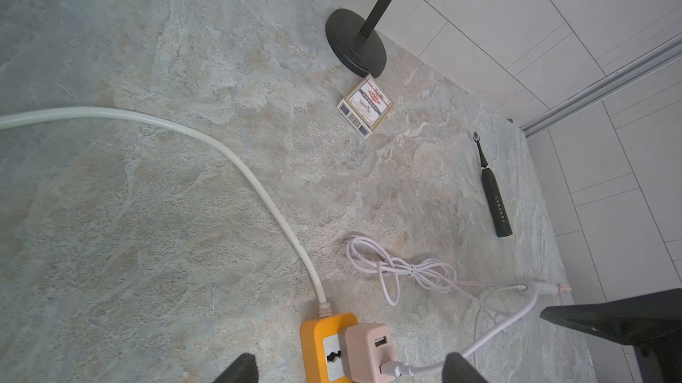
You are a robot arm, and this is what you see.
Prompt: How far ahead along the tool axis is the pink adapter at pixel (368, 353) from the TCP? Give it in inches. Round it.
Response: 3 in

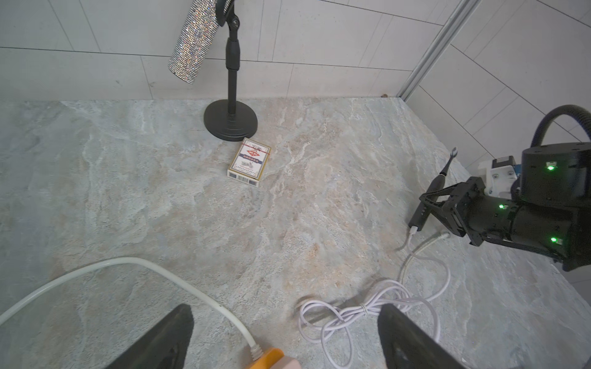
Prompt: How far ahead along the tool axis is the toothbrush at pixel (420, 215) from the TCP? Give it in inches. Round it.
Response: 11 in

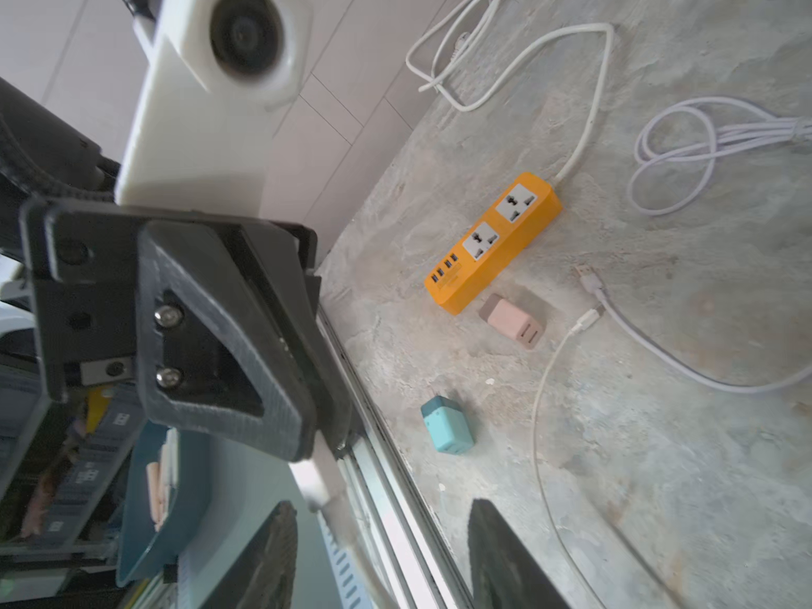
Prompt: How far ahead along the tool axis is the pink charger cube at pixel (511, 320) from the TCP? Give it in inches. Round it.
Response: 9 in

